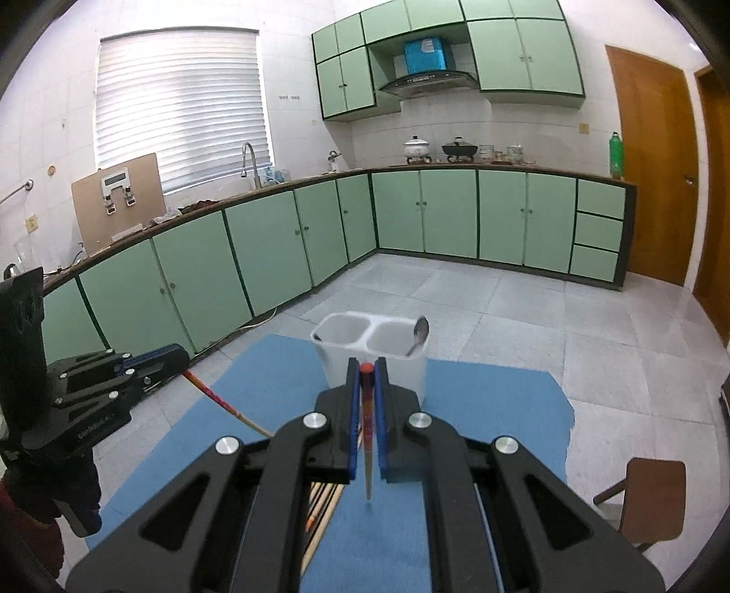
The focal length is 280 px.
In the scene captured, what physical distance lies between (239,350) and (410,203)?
5.449 feet

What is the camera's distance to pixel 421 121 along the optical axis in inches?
86.20

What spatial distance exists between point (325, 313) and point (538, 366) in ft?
3.981

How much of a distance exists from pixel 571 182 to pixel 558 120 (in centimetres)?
72.1

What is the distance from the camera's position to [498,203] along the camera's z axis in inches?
67.86

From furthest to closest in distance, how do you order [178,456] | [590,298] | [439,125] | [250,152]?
[439,125], [250,152], [590,298], [178,456]

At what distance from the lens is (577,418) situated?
0.745 metres

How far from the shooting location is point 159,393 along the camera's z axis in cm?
111.0

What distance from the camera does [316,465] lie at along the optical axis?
62 mm

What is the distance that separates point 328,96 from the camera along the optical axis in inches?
83.95

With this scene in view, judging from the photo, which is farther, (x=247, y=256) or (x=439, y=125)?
(x=439, y=125)

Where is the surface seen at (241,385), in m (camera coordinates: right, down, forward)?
(-0.228, 0.159, 0.459)

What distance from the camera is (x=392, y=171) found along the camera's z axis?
6.876ft

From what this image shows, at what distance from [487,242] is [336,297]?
46.11 inches

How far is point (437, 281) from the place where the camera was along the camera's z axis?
1894 millimetres

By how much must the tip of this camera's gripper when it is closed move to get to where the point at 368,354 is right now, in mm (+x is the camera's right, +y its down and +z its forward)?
(2, 28, 194)

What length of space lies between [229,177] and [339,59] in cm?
151.6

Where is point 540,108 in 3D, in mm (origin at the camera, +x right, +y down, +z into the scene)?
(1400, -1530, 1523)

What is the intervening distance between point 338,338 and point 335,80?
2637mm

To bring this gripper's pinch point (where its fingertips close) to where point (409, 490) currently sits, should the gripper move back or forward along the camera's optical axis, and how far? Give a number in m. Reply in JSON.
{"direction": "forward", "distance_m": 0.137}

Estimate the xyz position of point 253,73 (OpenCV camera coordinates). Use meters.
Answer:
(-0.928, -1.857, 1.598)

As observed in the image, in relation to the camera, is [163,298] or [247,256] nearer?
[163,298]

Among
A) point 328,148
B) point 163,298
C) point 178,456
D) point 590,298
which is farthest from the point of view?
point 328,148

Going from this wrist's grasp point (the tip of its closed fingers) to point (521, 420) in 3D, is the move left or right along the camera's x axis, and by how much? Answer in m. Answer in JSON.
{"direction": "right", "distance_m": 0.216}

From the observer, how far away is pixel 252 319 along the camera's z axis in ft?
5.280

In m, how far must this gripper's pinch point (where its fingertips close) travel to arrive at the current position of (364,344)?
0.206

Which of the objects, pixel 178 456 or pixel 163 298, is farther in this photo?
pixel 163 298
